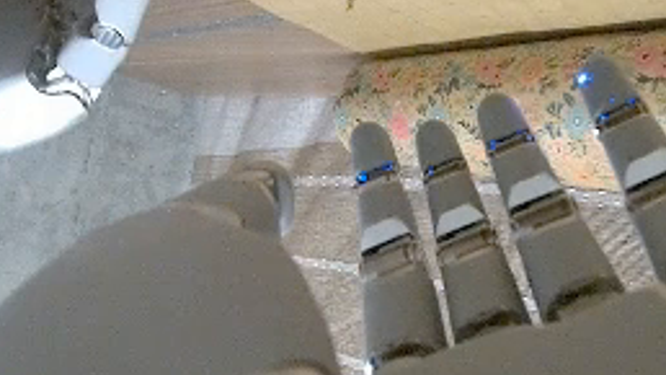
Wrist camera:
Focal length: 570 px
**Question:** How far does the camera sit from the spot at pixel <220, 76>? In cm, please.
**Answer:** Roughly 87.6 cm.

**Question:** what is distance between the spot at pixel <238, 143> and the spot at pixel <530, 9>
In cm, please.
**Answer:** roughly 70.5 cm

**Question:** Guess how far the spot at pixel <354, 11> is from the lens. In cm, please.
**Answer:** Roughly 46.0 cm.

**Question:** how far away is the spot at pixel <354, 11> from the spot at pixel <220, 76>
In cm, please.
**Answer:** Close to 45.5 cm.

**Question:** The spot at pixel <308, 215> — depth? In cm, please.
**Answer:** It's 85.6 cm away.

**Question:** Could you figure out which of the spot at pixel <465, 89> and the spot at pixel <238, 143> is farther away?
**Answer:** It's the spot at pixel <238, 143>.

**Question:** How far is the spot at pixel <530, 9> from where the picture was taken? In cm, please.
**Answer:** Looks like 37.6 cm.

**Question:** how far away is the spot at pixel <151, 91> from the camera in this shot
In cm, please.
**Answer:** Depth: 108.2 cm.

